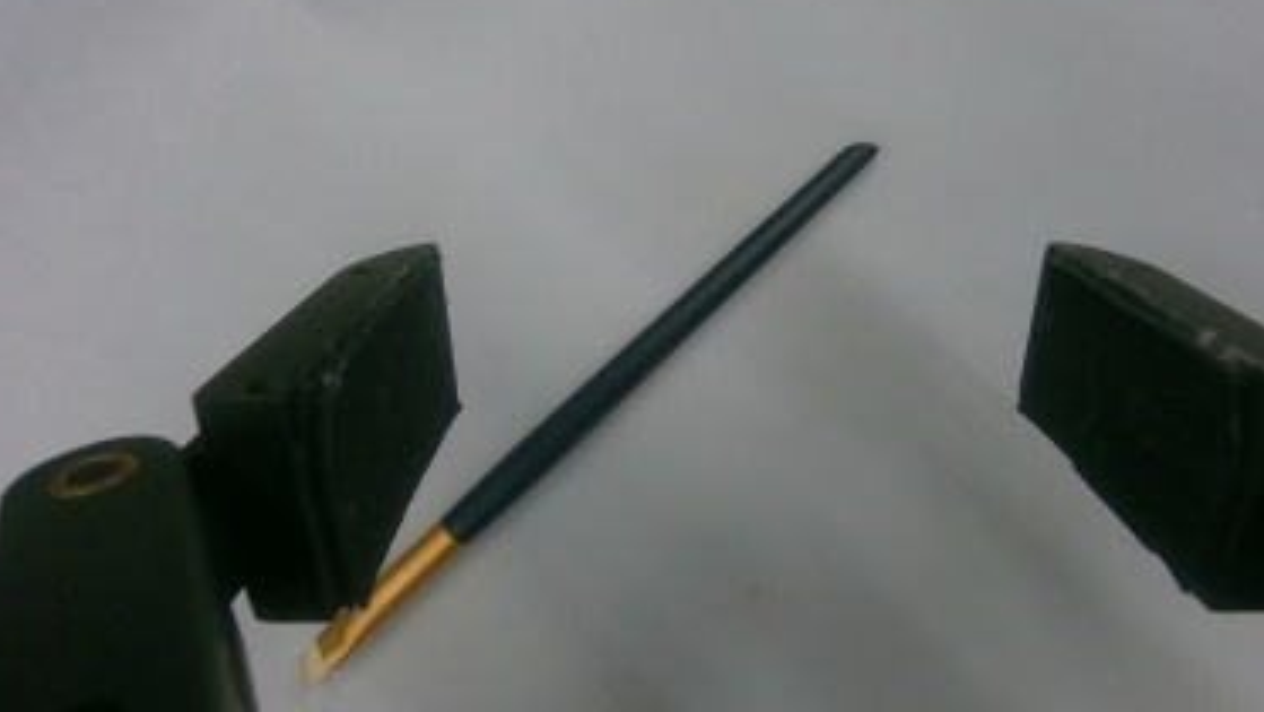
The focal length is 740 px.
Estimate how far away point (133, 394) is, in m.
0.161
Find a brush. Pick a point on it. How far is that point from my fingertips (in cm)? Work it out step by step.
Where the fingertips would meet: pixel (745, 347), depth ≈ 11.2 cm
Brush: pixel (648, 357), depth ≈ 14.4 cm
Forward = object depth − fingertip depth = 14.4 − 11.2 = 3.2 cm
Right of the fingertips ≈ -1.6 cm
Down from the fingertips ≈ 0.4 cm
Straight-line distance = √(forward² + right² + down²) = √(3.2² + (-1.6)² + 0.4²) = 3.6 cm
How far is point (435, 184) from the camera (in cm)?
15.8
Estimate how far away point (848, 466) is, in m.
0.139
